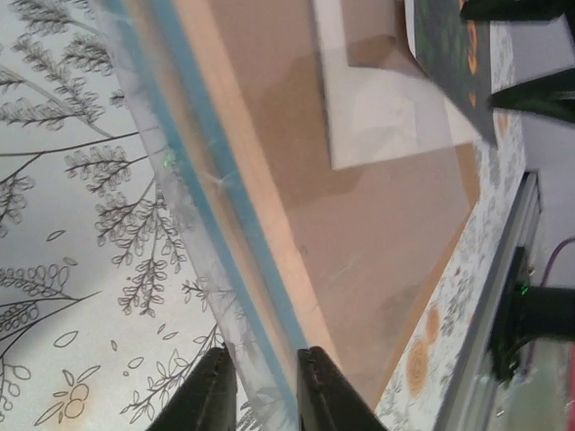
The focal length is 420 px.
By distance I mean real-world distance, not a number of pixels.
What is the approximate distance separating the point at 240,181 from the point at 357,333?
127mm

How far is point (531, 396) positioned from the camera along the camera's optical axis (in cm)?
62.8

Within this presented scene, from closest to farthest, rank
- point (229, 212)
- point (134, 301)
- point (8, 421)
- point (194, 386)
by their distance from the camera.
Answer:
point (194, 386) → point (8, 421) → point (134, 301) → point (229, 212)

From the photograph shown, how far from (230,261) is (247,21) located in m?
0.091

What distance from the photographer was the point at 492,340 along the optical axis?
45.7 cm

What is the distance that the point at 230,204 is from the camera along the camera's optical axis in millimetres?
143

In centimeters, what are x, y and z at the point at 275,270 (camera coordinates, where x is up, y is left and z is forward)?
(-1.9, 0.4, 14.8)

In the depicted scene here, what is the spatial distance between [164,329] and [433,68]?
0.933 ft

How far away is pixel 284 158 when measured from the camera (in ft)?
0.574

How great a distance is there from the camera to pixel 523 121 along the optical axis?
70.2 centimetres

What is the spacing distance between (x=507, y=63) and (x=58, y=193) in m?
0.631

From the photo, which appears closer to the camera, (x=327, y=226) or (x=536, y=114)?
(x=327, y=226)

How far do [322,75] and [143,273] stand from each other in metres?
0.126

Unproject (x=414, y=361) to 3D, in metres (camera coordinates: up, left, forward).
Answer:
(-0.101, -0.087, 0.297)

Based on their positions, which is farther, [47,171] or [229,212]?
[229,212]

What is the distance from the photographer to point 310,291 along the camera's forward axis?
6.41 inches

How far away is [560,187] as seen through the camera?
736 millimetres

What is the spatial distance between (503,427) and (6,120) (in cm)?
56.4

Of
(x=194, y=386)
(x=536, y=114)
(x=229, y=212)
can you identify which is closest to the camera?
(x=194, y=386)

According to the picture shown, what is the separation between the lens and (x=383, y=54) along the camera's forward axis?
0.253m

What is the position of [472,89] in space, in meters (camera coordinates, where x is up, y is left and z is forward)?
(0.123, -0.179, 0.421)

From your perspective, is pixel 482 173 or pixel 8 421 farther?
pixel 482 173

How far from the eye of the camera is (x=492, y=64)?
20.21 inches
